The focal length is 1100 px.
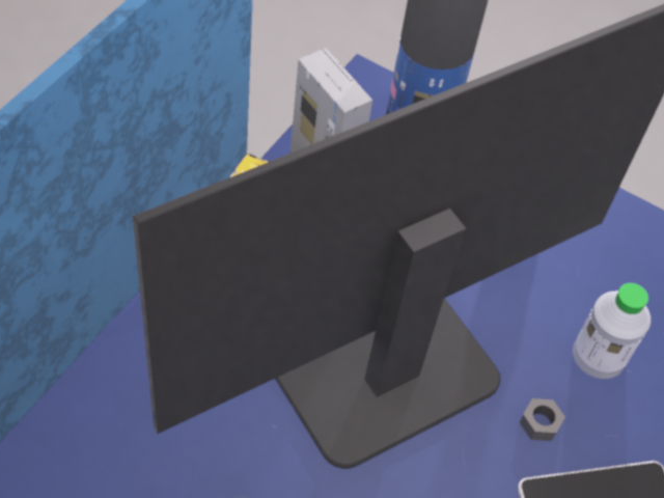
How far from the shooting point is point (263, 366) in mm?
1035

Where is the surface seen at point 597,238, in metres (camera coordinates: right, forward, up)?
(0.319, 1.340, 0.013)

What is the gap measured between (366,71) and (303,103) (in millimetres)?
212

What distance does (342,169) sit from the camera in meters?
0.846

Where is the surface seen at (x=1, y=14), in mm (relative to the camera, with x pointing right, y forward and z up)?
(-826, 2730, 588)

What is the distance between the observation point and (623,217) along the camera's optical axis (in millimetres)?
1362

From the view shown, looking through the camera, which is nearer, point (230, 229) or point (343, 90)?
point (230, 229)

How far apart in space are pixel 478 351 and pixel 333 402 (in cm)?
17.5

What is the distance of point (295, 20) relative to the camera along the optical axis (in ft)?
9.202

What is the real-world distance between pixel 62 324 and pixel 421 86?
2.013ft

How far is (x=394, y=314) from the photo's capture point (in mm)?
1048

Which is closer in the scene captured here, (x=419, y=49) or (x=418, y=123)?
(x=418, y=123)

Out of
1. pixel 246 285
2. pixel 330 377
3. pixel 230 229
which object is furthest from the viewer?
pixel 330 377

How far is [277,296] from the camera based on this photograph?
944 millimetres

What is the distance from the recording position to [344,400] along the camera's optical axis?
1171 millimetres

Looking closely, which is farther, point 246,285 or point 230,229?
point 246,285

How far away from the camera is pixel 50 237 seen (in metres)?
1.376

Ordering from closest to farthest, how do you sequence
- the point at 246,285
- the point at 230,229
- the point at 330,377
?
the point at 230,229 < the point at 246,285 < the point at 330,377

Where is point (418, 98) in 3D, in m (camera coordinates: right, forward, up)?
(0.102, 1.306, 0.178)

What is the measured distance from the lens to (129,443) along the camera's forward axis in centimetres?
113.1

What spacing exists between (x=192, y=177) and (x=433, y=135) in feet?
2.775

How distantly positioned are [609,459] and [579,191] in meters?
0.287

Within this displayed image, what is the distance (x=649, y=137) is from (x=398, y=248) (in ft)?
6.071
